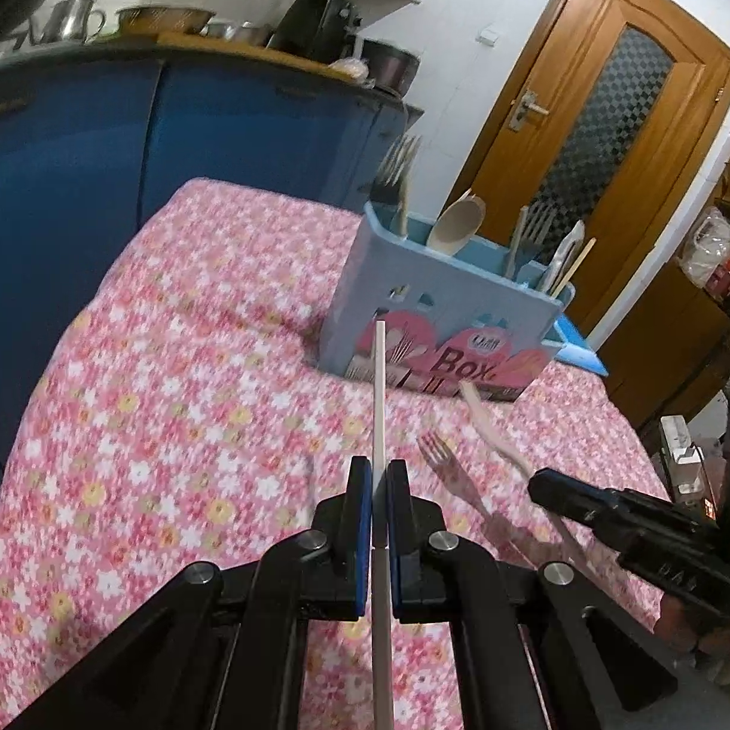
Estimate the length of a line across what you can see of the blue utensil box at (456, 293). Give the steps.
True size: about 12.7 cm
Edge pixels: (423, 391), (477, 236)
Size in pixels = sqrt((477 - 423)^2 + (391 - 236)^2) = 164 px
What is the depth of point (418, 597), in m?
0.06
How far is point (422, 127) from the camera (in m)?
1.28
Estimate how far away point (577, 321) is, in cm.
150.5
